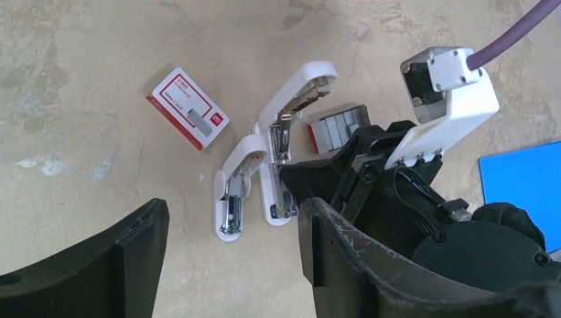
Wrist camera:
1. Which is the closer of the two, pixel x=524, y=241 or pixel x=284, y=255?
pixel x=524, y=241
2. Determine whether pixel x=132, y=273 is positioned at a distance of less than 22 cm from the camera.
yes
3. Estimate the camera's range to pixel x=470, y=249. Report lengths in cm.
16.3
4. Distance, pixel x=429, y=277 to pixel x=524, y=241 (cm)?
11.0
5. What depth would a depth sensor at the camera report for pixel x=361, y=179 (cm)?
23.7
